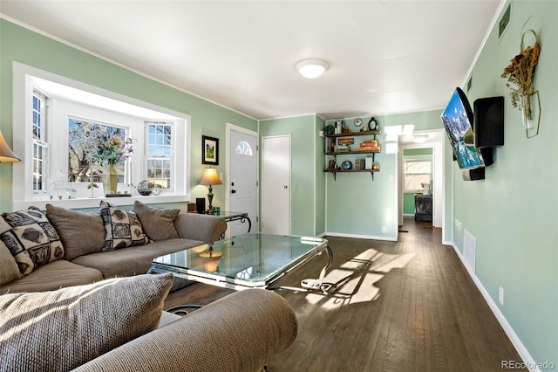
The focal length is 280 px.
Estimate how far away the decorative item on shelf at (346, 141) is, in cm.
554.3
